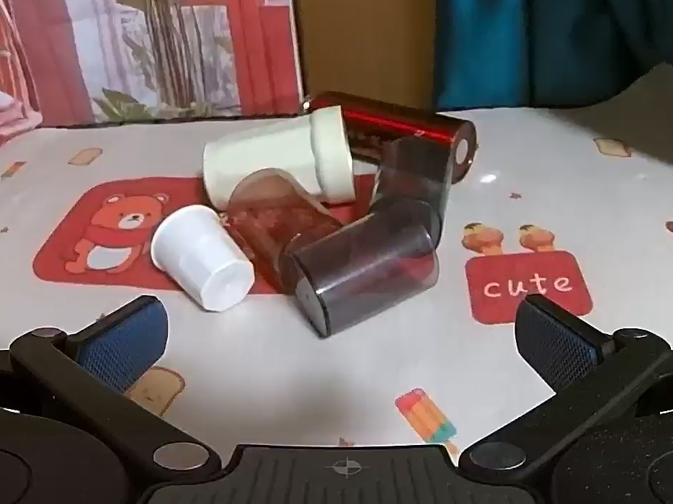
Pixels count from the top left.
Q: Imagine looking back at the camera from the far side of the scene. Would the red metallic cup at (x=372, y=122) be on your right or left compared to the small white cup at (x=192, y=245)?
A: left
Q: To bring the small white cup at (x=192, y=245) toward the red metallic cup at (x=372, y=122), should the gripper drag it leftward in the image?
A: no
